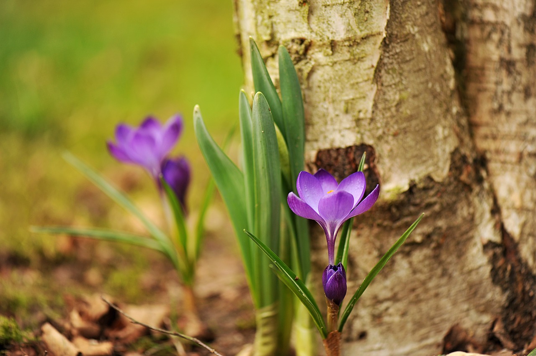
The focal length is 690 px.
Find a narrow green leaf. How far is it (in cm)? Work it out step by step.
Position in the image: (294, 144)
Edges: (284, 47), (305, 275)
Size in the image = sqrt((305 - 284)**2 + (275 - 47)**2) = 229 px
True size ~ 12.5 cm
Depth = focal length * true size / size in the image = 690 * 12.5 / 229 = 37.7 cm
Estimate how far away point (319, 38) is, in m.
0.38
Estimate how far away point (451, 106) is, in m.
0.41
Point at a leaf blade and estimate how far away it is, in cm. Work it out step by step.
Position in the image: (227, 187)
Edges: (197, 105), (254, 298)
Size in the image = sqrt((254 - 197)**2 + (298 - 105)**2) = 201 px
True size ~ 11.7 cm
Depth = focal length * true size / size in the image = 690 * 11.7 / 201 = 40.2 cm
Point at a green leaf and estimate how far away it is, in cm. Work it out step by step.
Position in the image: (266, 193)
Edges: (260, 93), (268, 304)
Size in the image = sqrt((268 - 260)**2 + (304 - 93)**2) = 211 px
True size ~ 11.5 cm
Depth = focal length * true size / size in the image = 690 * 11.5 / 211 = 37.6 cm
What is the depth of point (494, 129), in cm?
43.0
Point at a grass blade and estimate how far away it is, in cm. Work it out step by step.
Position in the image: (101, 235)
Edges: (31, 226), (160, 244)
Size in the image = sqrt((160 - 31)**2 + (244 - 226)**2) = 130 px
True size ~ 8.4 cm
Depth = focal length * true size / size in the image = 690 * 8.4 / 130 = 44.6 cm
